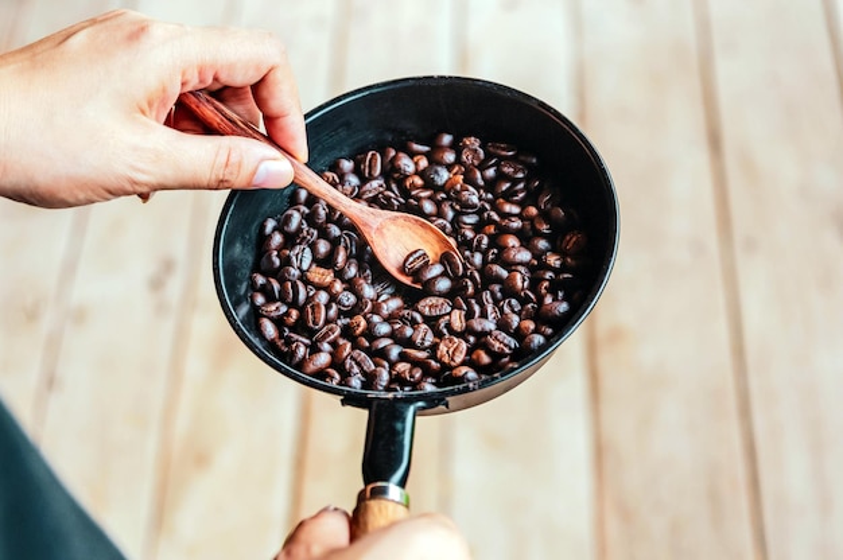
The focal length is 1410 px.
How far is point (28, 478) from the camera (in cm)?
55.4
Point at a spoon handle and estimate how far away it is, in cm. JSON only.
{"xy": [249, 131], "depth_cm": 55.0}
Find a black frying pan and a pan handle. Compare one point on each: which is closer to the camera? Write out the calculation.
Black frying pan: pixel (395, 129), depth ≈ 59.5 cm
Pan handle: pixel (385, 466), depth ≈ 48.2 cm
Comparison: 48.2 < 59.5
Closer: pan handle
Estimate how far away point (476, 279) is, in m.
0.560
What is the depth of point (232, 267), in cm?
55.7
